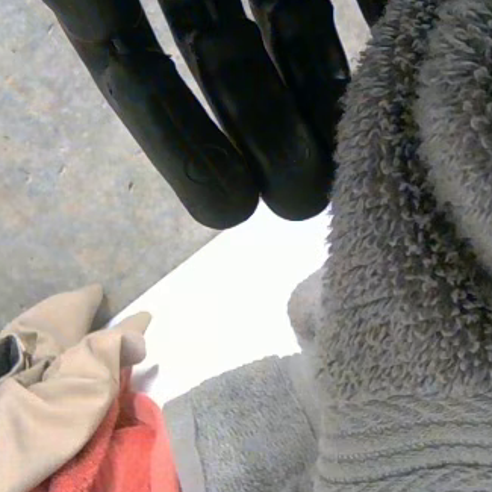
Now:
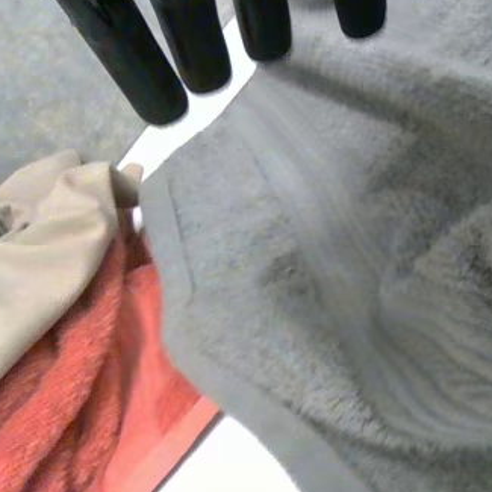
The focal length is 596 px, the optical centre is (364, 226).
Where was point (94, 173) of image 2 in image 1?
[109, 340]
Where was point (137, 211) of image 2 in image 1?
[136, 371]
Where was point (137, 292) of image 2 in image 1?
[118, 449]
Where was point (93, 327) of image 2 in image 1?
[78, 478]
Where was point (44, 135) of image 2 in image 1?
[80, 268]
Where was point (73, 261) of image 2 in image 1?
[79, 423]
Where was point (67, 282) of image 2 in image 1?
[71, 441]
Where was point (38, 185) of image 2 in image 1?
[63, 315]
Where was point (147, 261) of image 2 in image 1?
[134, 423]
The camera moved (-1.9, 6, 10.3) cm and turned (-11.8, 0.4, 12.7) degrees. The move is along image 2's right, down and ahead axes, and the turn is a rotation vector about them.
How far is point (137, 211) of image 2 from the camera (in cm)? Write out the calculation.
In image 1: (136, 371)
Lens distortion: small
With the camera's turn undone = (136, 371) rotated by (11.8, -0.4, -12.7) degrees = (162, 292)
Parallax in y = 292 − 211 = 81 px
Pixels from centre = 292 − 226 = 66 px
Depth = (focal length × move down − pixels from centre × move ahead) ÷ parallax = (596 × 6 − 66 × 10.3) ÷ 81 = (3576 − 679.8) ÷ 81 = 2896.2 ÷ 81 = 35.8 cm
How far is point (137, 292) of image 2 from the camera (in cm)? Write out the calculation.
In image 1: (118, 449)
Lens distortion: small
With the camera's turn undone = (118, 449) rotated by (11.8, -0.4, -12.7) degrees = (167, 364)
Parallax in y = 364 − 292 = 72 px
Pixels from centre = 364 − 226 = 138 px
Depth = (focal length × move down − pixels from centre × move ahead) ÷ parallax = (596 × 6 − 138 × 10.3) ÷ 72 = (3576 − 1421.4) ÷ 72 = 2154.6 ÷ 72 = 29.9 cm
